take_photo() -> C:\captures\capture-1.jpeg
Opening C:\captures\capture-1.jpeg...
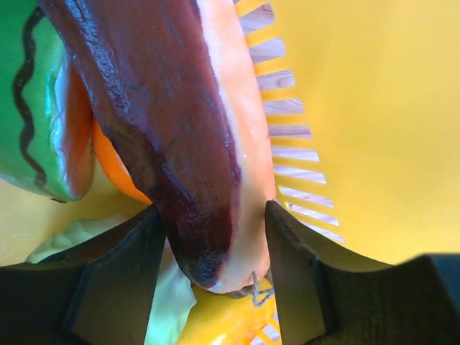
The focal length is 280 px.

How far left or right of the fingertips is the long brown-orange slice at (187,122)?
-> left 0.3 inches
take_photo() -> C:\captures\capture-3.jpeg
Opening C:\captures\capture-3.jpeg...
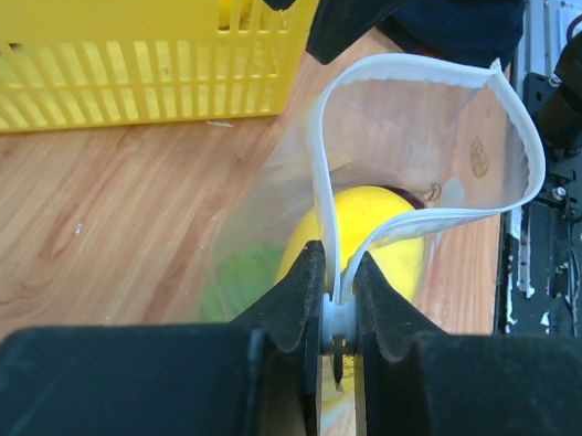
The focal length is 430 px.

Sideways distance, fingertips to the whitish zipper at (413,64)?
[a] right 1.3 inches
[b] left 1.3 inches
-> [a] right 1.3 inches
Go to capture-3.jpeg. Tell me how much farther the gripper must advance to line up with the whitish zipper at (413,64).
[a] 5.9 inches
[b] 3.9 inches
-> [b] 3.9 inches
